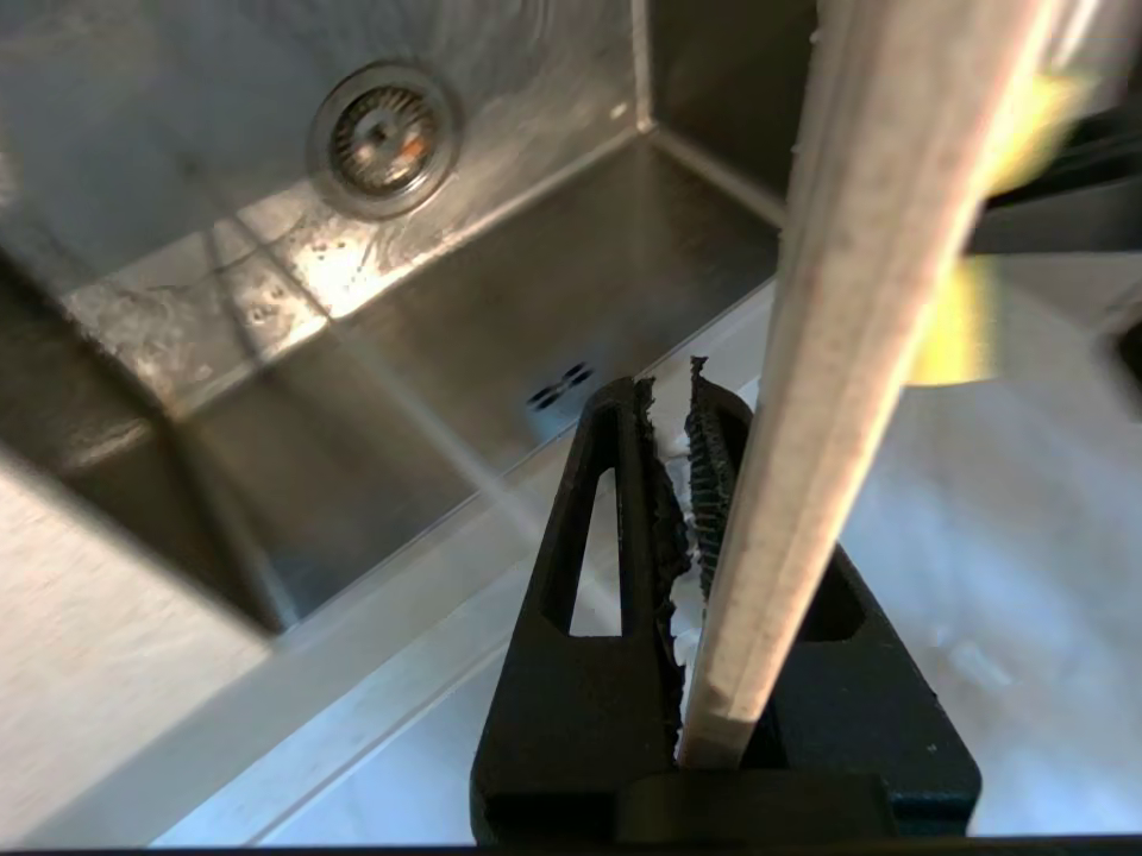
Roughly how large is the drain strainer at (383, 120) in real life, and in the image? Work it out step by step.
Physical size ≈ 10.7 cm
Edge pixels: (383, 64), (383, 218)
Size in the image = 218 - 64 = 154 px
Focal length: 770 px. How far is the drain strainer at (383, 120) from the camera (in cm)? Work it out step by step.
Depth = focal length * physical size / size in the image = 770 * 10.7 / 154 = 53.5 cm
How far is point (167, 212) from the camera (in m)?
0.469
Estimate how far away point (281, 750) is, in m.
0.517
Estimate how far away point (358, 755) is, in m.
0.523
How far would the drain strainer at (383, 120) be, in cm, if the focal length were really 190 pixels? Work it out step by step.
Depth = focal length * physical size / size in the image = 190 * 10.7 / 154 = 13.2 cm
